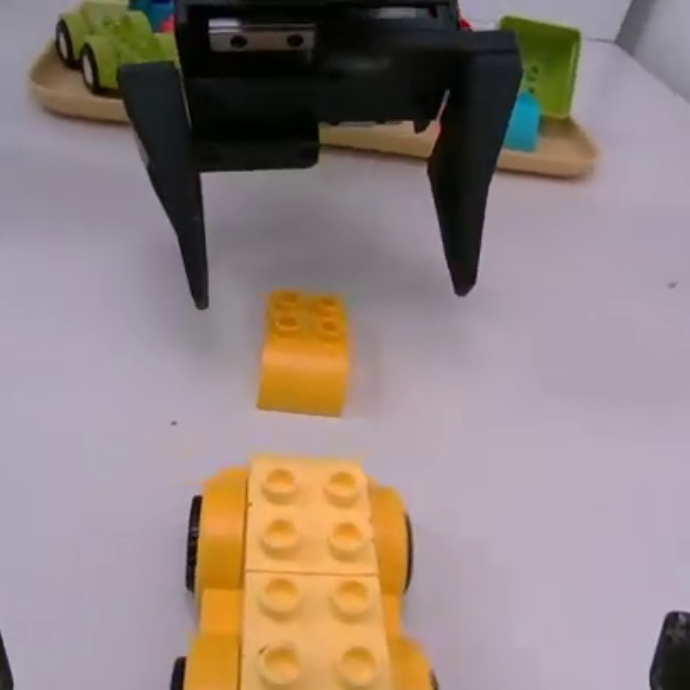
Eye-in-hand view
what's the side-to-side gap from the fingers to the block at 305,345
10 mm to the left
What's the approach-axis offset to the block at 305,345 from the fingertips?
About 159 mm
